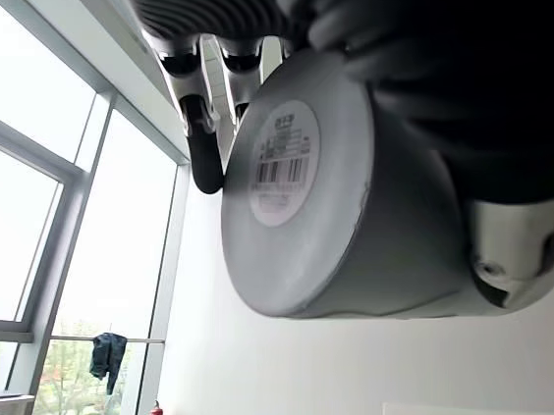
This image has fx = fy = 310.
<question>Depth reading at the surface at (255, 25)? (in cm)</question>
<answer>8.5 cm</answer>
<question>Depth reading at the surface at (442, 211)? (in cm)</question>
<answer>6.7 cm</answer>
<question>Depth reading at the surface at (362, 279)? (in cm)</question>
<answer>7.2 cm</answer>
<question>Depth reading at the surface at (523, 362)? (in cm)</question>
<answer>85.1 cm</answer>
